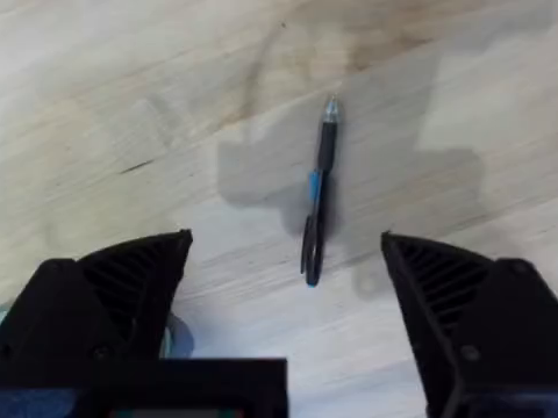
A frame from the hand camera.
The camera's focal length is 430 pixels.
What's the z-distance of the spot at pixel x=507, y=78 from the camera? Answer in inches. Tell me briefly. The spot at pixel x=507, y=78 appears at a camera distance of 11.4 inches.
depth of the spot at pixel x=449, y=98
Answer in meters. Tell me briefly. In this image, the depth of the spot at pixel x=449, y=98 is roughly 0.296 meters.
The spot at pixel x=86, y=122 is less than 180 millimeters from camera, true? No.
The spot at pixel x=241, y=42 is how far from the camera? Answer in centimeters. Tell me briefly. The spot at pixel x=241, y=42 is at a depth of 30.5 centimeters.
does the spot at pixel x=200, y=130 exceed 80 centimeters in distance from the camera No.
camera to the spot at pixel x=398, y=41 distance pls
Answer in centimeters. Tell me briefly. Seen from the camera, the spot at pixel x=398, y=41 lies at a depth of 29.2 centimeters.
